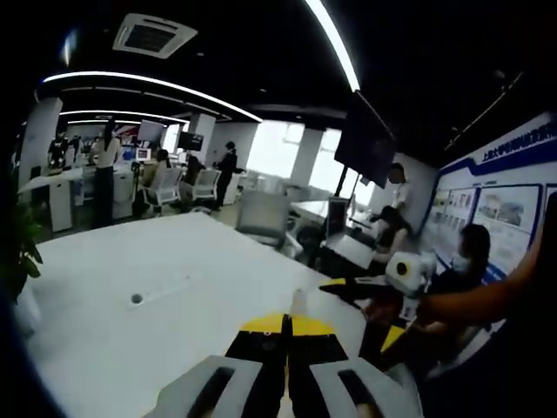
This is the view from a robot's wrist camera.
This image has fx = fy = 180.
Can you tell me whether the surface at (309, 151) or the surface at (197, 241) is closer to the camera?
The surface at (197, 241)
Which has the larger distance to the camera, the surface at (175, 344) or the surface at (246, 184)?
The surface at (246, 184)
Which one's further back, the surface at (285, 202) or the surface at (328, 165)?
The surface at (328, 165)
